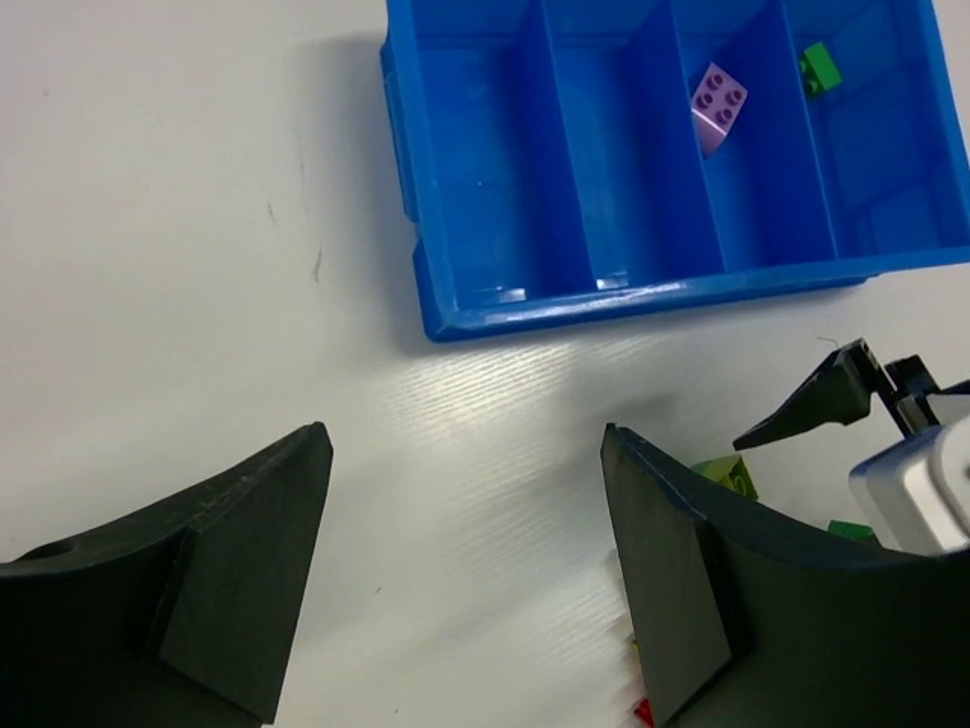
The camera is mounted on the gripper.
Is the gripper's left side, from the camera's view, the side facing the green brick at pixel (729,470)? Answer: No.
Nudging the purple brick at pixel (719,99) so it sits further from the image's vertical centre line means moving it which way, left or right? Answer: Right.
